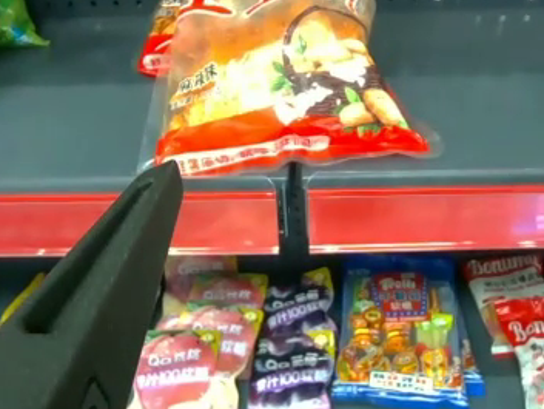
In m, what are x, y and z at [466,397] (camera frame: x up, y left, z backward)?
(-0.237, -0.237, -0.600)

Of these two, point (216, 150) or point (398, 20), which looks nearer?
point (216, 150)

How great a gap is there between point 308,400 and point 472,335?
0.25 m

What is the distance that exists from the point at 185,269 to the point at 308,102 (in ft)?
1.78

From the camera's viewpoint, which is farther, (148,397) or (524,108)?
(148,397)

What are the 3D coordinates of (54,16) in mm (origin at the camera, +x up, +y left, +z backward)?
(206, 235, -595)

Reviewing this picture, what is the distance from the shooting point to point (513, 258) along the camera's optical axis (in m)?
0.75

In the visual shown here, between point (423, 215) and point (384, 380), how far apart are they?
0.38 m

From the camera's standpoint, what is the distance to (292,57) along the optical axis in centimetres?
33.0

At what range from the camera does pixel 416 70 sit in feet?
1.43

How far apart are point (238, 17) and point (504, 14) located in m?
0.32

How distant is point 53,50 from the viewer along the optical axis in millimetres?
532

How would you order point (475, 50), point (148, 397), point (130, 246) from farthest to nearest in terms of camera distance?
1. point (148, 397)
2. point (475, 50)
3. point (130, 246)

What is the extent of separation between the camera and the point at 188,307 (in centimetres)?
76.8

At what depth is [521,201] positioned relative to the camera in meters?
0.30

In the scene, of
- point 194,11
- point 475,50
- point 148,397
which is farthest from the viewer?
point 148,397

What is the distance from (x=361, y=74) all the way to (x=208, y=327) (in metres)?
0.49

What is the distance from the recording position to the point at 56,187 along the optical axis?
347 millimetres

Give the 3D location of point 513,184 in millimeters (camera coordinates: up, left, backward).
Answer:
(12, -150, -301)

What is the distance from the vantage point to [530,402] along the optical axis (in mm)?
595

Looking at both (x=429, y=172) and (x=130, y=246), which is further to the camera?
(x=429, y=172)

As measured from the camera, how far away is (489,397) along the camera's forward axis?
0.62m

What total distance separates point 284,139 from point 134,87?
186mm
